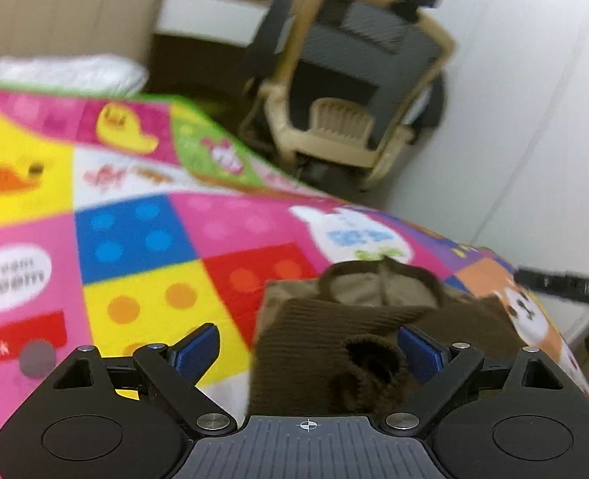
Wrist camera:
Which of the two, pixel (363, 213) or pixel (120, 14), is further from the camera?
That's pixel (120, 14).
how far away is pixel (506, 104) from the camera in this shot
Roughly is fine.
64 cm.
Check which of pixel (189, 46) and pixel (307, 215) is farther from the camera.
I think pixel (189, 46).
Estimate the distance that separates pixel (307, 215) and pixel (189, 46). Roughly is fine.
Around 115 cm.
